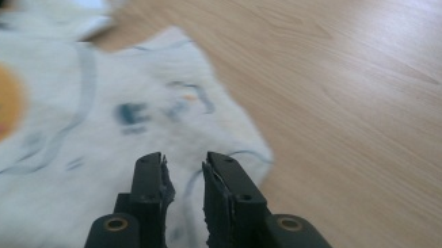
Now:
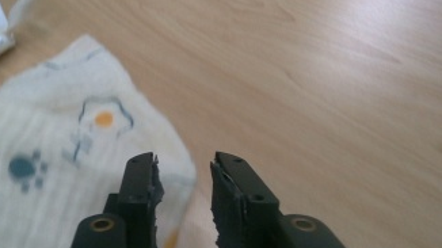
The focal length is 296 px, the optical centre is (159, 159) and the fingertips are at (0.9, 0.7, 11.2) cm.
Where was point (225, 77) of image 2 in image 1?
[264, 91]
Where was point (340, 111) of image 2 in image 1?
[377, 129]
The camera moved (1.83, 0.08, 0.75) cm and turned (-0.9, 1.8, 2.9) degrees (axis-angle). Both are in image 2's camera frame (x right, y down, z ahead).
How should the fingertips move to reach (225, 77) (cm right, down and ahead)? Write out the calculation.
In image 1: (264, 91)
Lens distortion: small
With the camera's turn undone = (264, 91) rotated by (0.9, -1.8, -2.9) degrees = (250, 82)
Parallax in x = 250 − 225 = 25 px
Pixels from centre = 250 − 159 = 91 px
Depth = (focal length × move right − pixels from centre × move ahead) / parallax = (296 × 1.83 − 91 × 0.75) / 25 = (541.68 − 68.25) / 25 = 473.43 / 25 = 18.9 cm
Right of the camera = (x − centre x) × depth / focal length = (225 − 159) × 18.9 / 296 = 4.2 cm
Down from the camera = (y − centre y) × depth / focal length = (77 − 159) × 18.9 / 296 = -5.2 cm
Offset = (right, down, depth) − fingertips = (4.2, -5.2, 18.9) − (0.9, 0.7, 11.2) = (3.3, -5.9, 7.7) cm
If I closed now, would that point be between the fingertips? no
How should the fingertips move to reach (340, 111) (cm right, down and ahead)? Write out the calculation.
In image 1: (377, 129)
Lens distortion: small
With the camera's turn undone = (377, 129) rotated by (0.9, -1.8, -2.9) degrees = (362, 114)
Parallax in x = 362 − 340 = 22 px
Pixels from centre = 362 − 159 = 203 px
Depth = (focal length × move right − pixels from centre × move ahead) / parallax = (296 × 1.83 − 203 × 0.75) / 22 = (541.68 − 152.25) / 22 = 389.43 / 22 = 17.7 cm
Right of the camera ≈ 11.0 cm
Down from the camera ≈ -2.9 cm
Offset = (right, down, depth) − fingertips = (11.0, -2.9, 17.7) − (0.9, 0.7, 11.2) = (10.1, -3.6, 6.5) cm
If I closed now, would that point be between the fingertips? no
